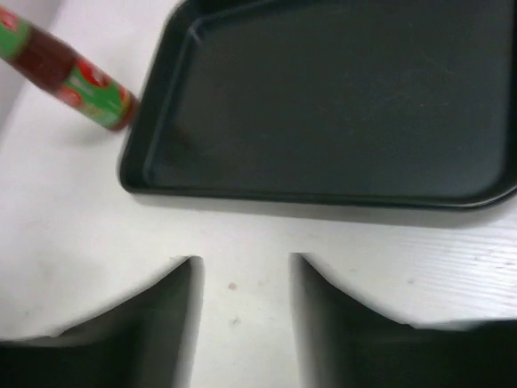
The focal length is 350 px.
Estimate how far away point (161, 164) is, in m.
0.36
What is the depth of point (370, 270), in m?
0.23
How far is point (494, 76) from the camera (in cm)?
22.8
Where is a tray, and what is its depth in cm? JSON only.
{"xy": [383, 102], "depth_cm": 26.0}
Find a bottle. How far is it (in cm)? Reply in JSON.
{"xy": [45, 60], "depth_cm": 32.2}
